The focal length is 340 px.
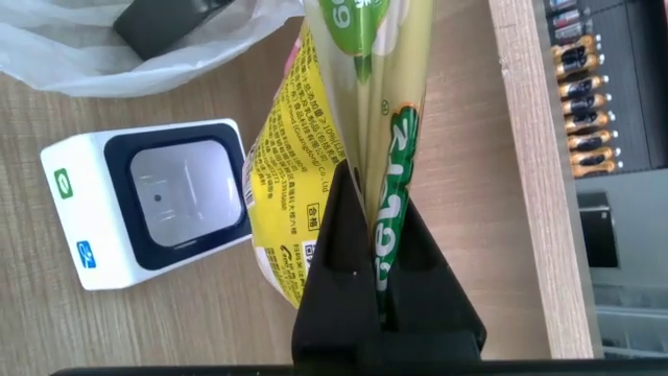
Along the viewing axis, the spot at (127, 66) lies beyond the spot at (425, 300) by 0.188 meters.
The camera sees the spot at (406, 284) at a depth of 0.073 meters.
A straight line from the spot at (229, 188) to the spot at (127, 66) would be 0.122 meters long.
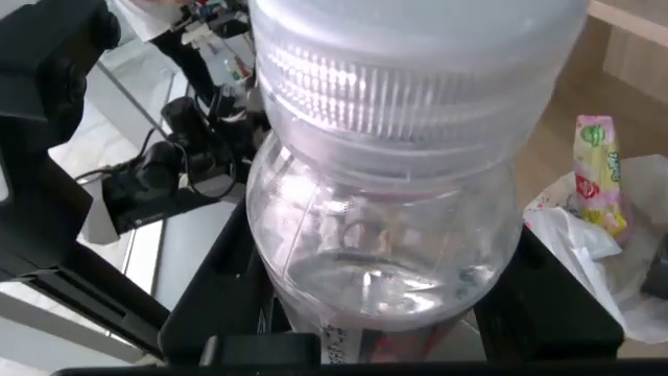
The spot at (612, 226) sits 0.477 meters from the camera.
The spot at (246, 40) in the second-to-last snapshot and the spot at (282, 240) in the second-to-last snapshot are 0.172 meters apart.
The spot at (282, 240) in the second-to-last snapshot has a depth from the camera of 0.131 meters.
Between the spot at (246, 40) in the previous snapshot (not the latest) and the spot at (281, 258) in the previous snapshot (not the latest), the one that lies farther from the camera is the spot at (246, 40) in the previous snapshot (not the latest).
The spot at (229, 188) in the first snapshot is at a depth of 0.255 meters.
